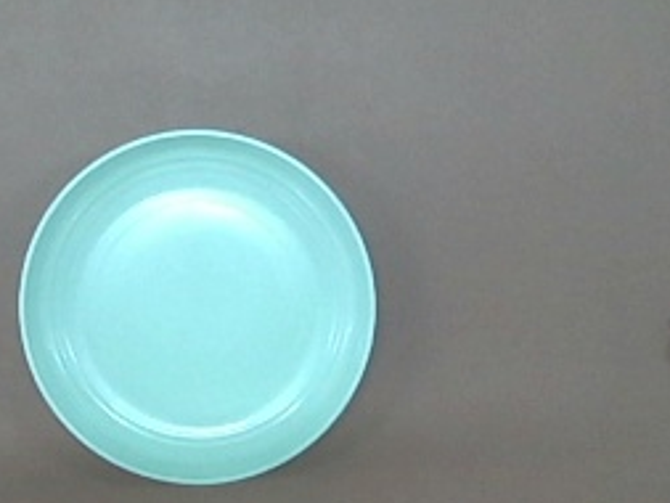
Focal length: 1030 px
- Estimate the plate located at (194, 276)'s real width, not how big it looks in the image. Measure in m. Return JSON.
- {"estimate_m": 0.197}
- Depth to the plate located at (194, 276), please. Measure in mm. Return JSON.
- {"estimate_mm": 587}
